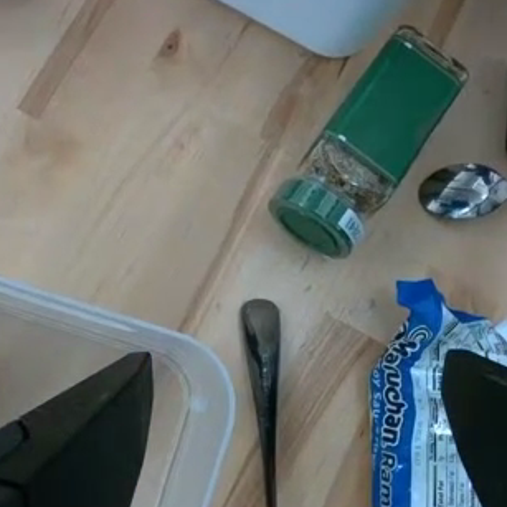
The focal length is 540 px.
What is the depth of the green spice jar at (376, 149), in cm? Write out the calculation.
Real size ≈ 4.2 cm
Edge pixels: (331, 116), (407, 172)
Size in the image = √((407 - 331)² + (172 - 116)²) = 94 px
Depth = focal length · real size / size in the image = 540 · 4.2 / 94 = 24.1 cm
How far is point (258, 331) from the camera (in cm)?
25.7
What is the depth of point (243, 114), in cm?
27.4
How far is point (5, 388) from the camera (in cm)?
24.0
